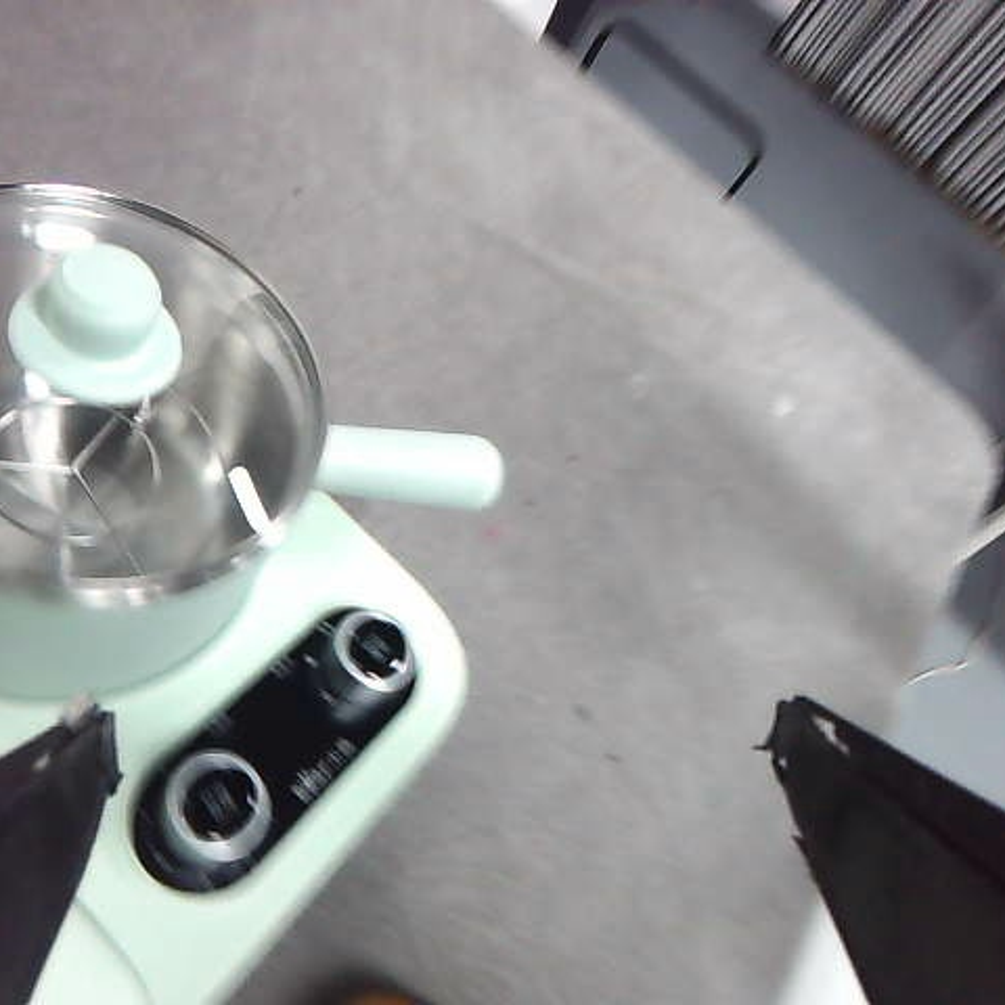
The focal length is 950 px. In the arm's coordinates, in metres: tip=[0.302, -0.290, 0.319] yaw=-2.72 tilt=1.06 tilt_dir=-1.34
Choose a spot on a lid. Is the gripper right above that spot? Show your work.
Lid: at (57, 388)
Spot straight below the gripper: below the image
Error right in the image: about -0.081 m
Error up in the image: about 0.146 m
Image right, in the arm's axes = (cos(yaw), sin(yaw)) = (cos(-2.72), sin(-2.72)) = (-0.912, -0.409)
Image up, in the arm's axes = (-sin(yaw), cos(yaw)) = (0.409, -0.912)
Move = error right * image right + error up * image up = -0.081 * (-0.912, -0.409) + 0.146 * (0.409, -0.912) = (0.134, -0.100) m
Goal = tip + move = (0.302, -0.290) + (0.134, -0.100) = (0.436, -0.390) m
Distance to move = sqrt(0.134^2 + (-0.100)^2) = 0.167 m
Lined up (within 0.02 m)? 0.167 >= 0.02, so no
